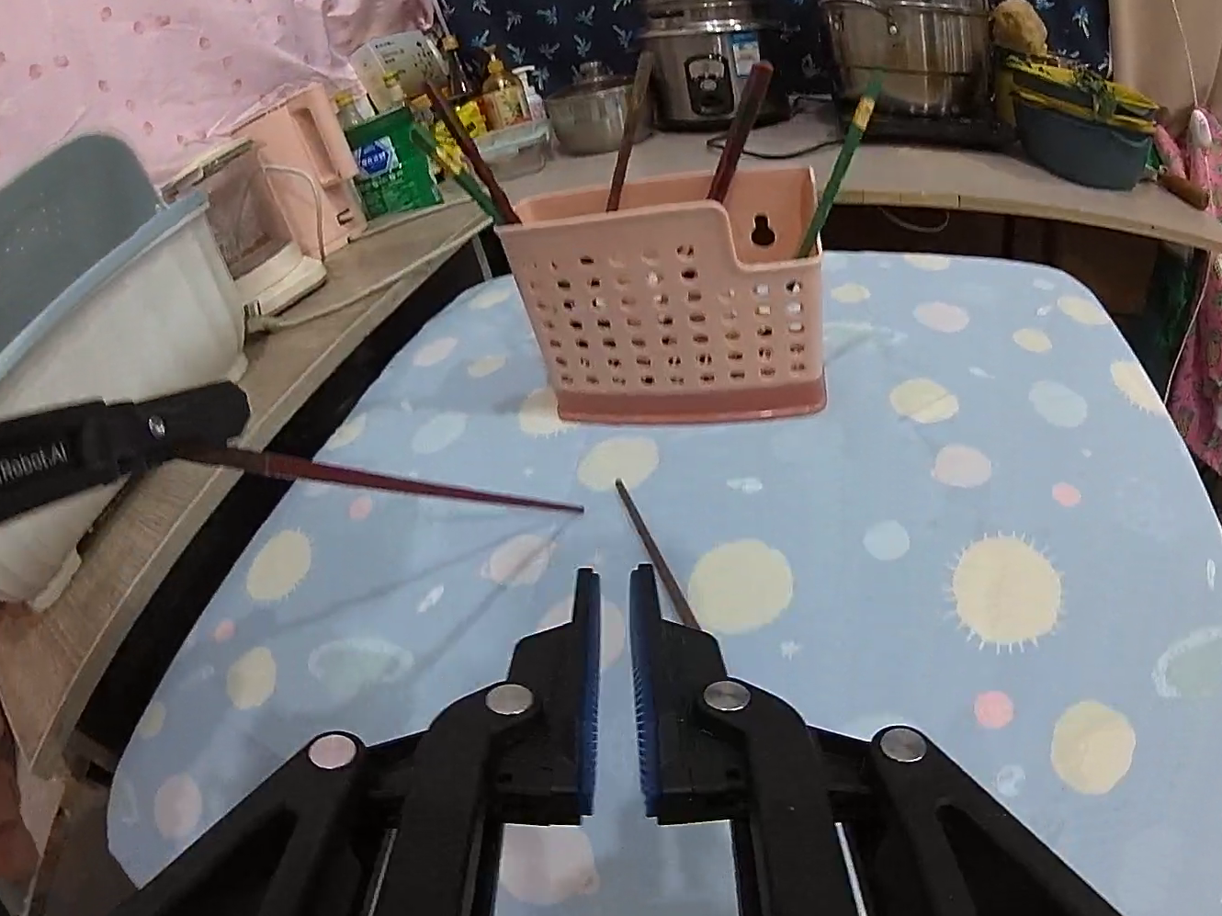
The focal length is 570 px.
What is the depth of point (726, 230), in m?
0.280
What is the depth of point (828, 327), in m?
0.419
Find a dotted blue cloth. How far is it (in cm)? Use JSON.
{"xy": [984, 552], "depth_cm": 24.4}
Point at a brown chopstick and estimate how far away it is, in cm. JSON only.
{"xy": [759, 80], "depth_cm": 22.7}
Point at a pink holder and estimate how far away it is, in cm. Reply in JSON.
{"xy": [673, 308], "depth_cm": 32.1}
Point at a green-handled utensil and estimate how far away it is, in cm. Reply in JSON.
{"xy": [872, 88], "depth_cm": 25.7}
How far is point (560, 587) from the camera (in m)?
0.299
